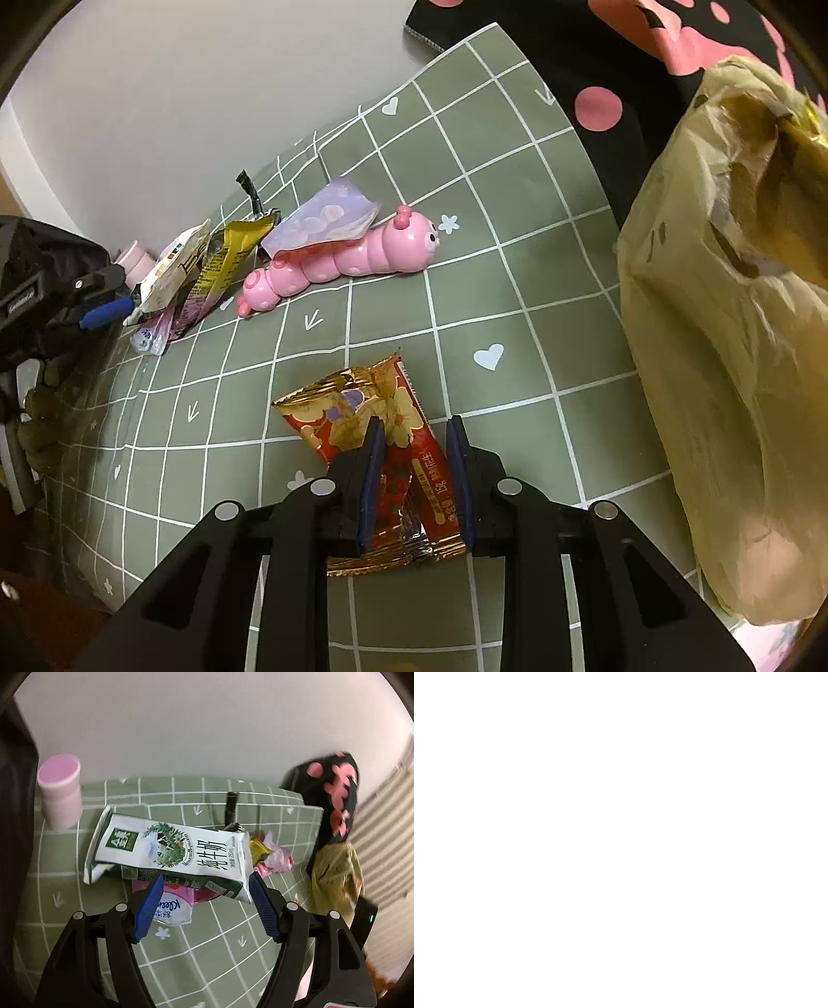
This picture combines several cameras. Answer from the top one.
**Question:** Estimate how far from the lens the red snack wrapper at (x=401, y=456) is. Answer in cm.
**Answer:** around 10.8 cm

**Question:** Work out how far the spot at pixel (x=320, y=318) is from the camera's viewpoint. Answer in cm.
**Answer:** around 18.9 cm

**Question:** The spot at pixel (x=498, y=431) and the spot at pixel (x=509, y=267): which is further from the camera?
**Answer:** the spot at pixel (x=509, y=267)

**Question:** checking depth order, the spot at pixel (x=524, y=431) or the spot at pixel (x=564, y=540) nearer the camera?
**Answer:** the spot at pixel (x=564, y=540)

